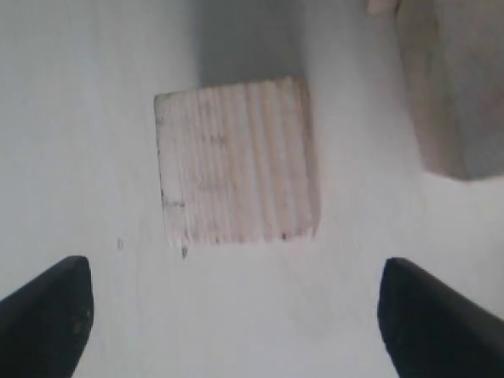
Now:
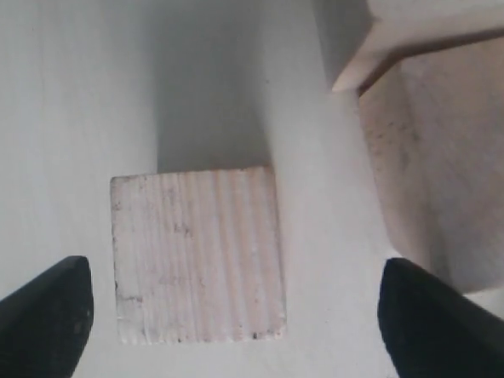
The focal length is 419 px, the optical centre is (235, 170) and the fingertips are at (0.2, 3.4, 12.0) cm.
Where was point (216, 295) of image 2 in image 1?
[249, 199]
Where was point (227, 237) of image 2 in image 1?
[258, 145]
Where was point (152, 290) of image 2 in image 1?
[193, 197]
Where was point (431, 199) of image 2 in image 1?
[450, 89]
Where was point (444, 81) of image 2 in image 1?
out of view
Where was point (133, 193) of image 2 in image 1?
[173, 108]
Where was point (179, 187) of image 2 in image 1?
[214, 101]
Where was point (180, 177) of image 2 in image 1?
[214, 91]
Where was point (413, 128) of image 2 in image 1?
[434, 16]
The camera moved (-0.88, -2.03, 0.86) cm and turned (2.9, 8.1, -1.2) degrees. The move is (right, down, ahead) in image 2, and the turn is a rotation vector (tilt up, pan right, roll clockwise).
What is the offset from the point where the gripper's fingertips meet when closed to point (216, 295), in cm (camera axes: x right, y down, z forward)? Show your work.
Match in image 1: (249, 199)
Lens distortion: small
With the camera's turn undone = (249, 199) rotated by (-2.9, -8.1, 1.2) degrees = (189, 220)
Parallax in y = 220 − 295 = -75 px
Pixels from centre = 220 − 170 = 50 px
Depth = (focal length × move down − pixels from centre × move ahead) ÷ parallax = (419 × (-2.03) − 50 × 0.86) ÷ (-75) = (-850.57 − 43) ÷ (-75) = -893.57 ÷ (-75) = 11.9 cm
Right of the camera = (x − centre x) × depth ÷ focal length = (216 − 235) × 11.9 ÷ 419 = -0.5 cm
Down from the camera = (y − centre y) × depth ÷ focal length = (295 − 170) × 11.9 ÷ 419 = 3.6 cm
From the fingertips = (right, down, depth) − fingertips = (-0.5, 3.6, 11.9) − (0.2, 3.4, 12.0) = (-0.7, 0.2, -0.1) cm
Would closing now pinch that exact spot? yes
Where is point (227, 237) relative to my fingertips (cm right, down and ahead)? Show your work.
Match in image 1: (258, 145)
Lens distortion: small
With the camera's turn undone = (258, 145) rotated by (-2.9, -8.1, 1.2) degrees = (199, 166)
Parallax in y = 166 − 237 = -71 px
Pixels from centre = 166 − 170 = -4 px
Depth = (focal length × move down − pixels from centre × move ahead) ÷ parallax = (419 × (-2.03) − (-4) × 0.86) ÷ (-71) = (-850.57 − (-3.44)) ÷ (-71) = -847.13 ÷ (-71) = 11.9 cm
Right of the camera = (x − centre x) × depth ÷ focal length = (227 − 235) × 11.9 ÷ 419 = -0.2 cm
Down from the camera = (y − centre y) × depth ÷ focal length = (237 − 170) × 11.9 ÷ 419 = 1.9 cm
From the fingertips = (right, down, depth) − fingertips = (-0.2, 1.9, 11.9) − (0.2, 3.4, 12.0) = (-0.4, -1.5, -0.1) cm
Would closing now pinch that exact spot? maybe
